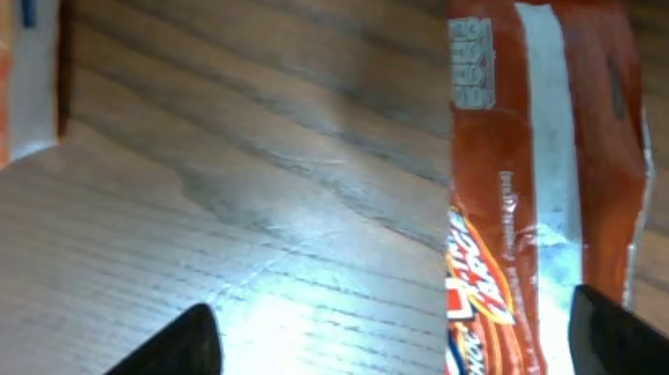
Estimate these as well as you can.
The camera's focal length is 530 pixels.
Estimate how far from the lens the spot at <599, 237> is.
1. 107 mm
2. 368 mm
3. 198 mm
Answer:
1
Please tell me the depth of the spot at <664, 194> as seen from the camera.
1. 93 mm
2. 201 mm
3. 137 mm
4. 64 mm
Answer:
3
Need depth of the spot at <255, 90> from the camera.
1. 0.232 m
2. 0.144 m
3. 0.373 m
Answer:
2
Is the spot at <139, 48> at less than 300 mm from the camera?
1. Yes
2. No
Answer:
1
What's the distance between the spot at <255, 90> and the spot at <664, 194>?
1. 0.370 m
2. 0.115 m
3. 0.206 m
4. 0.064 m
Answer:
2
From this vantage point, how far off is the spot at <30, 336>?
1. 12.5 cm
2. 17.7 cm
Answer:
2
